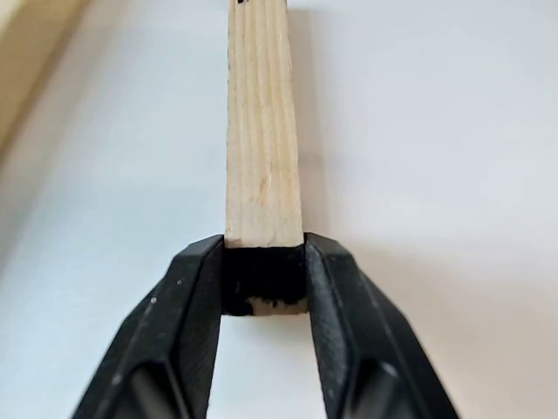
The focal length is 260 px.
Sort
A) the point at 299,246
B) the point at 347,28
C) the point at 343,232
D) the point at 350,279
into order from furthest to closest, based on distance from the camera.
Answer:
the point at 347,28
the point at 343,232
the point at 299,246
the point at 350,279

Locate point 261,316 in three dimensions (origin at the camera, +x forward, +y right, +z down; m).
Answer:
(0.087, -0.004, 0.030)

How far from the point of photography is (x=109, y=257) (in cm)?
11.4

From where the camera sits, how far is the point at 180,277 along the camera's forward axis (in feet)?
0.222

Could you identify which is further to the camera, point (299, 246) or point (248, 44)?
point (248, 44)

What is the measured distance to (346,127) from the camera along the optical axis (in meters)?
0.131

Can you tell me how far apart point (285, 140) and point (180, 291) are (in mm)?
68

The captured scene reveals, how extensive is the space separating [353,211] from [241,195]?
52 mm

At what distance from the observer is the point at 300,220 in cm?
9.2

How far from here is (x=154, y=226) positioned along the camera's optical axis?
117 millimetres

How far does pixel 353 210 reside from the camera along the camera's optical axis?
0.385 ft

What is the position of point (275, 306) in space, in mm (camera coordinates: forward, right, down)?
(87, 1, 27)

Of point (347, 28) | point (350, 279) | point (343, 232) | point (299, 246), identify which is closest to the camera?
point (350, 279)

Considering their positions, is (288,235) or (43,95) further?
(43,95)

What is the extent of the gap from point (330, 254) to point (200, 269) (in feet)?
0.116

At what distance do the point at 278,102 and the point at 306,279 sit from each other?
72mm

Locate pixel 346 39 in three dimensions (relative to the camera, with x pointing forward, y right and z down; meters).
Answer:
(0.148, 0.041, -0.103)

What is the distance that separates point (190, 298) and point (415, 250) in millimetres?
93

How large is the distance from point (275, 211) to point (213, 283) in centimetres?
3.2

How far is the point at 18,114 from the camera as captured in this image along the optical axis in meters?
0.134

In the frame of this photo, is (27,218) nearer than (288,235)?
No

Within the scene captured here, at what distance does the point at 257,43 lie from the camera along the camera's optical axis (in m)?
0.121

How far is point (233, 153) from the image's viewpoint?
0.102 m
